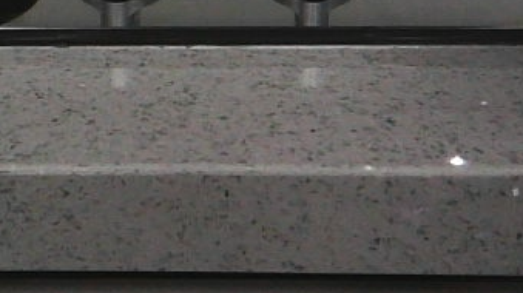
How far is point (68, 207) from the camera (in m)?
0.238
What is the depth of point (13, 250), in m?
0.245
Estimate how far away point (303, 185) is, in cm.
23.3
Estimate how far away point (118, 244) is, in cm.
24.3
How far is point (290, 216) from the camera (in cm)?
23.8
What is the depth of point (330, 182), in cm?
23.3
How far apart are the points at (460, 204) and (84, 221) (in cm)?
11.8
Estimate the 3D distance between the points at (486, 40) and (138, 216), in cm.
16.4
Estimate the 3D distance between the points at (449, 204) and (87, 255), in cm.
11.6
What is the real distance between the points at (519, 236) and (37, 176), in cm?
15.2
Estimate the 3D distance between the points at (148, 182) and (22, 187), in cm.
3.9
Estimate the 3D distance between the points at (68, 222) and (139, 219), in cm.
2.3
